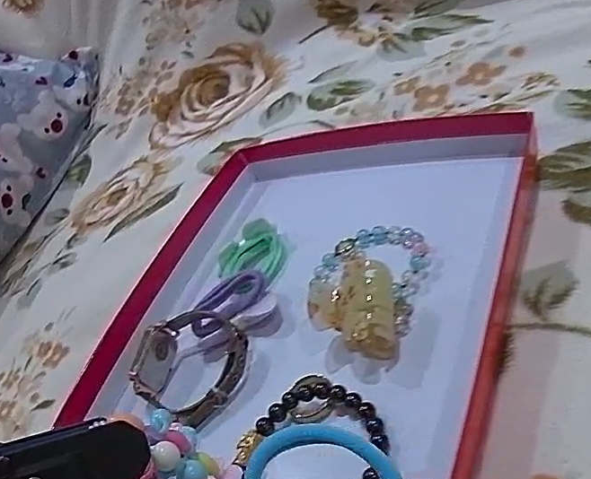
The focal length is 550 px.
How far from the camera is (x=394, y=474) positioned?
0.386ft

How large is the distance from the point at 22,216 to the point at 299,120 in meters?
0.42

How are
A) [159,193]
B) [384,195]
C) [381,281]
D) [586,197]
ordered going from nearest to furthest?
1. [381,281]
2. [586,197]
3. [384,195]
4. [159,193]

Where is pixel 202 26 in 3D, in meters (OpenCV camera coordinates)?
(-0.114, -0.251, 0.608)

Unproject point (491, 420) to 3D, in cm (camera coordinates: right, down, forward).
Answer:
(7.3, 6.7, 18.9)

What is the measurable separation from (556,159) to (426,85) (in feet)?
0.55

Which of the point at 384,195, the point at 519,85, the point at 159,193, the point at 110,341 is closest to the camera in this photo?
the point at 110,341

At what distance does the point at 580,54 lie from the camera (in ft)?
1.21

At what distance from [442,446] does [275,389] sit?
0.09 metres

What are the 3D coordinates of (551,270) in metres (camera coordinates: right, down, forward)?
(0.117, 0.011, 0.237)

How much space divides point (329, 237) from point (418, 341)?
0.344 ft

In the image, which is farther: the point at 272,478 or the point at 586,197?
the point at 586,197

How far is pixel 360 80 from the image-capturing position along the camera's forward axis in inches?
19.82

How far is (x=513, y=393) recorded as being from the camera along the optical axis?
0.637ft

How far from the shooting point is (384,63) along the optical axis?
0.50 meters

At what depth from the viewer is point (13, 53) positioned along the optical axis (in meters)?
0.78

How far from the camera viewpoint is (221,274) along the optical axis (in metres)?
0.33

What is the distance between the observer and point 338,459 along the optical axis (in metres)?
0.21

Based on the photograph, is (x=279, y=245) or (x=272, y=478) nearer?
(x=272, y=478)

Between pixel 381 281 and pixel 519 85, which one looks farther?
pixel 519 85

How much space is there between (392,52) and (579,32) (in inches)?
7.04

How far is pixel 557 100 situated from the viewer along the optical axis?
33.4cm

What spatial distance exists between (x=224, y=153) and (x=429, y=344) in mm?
360
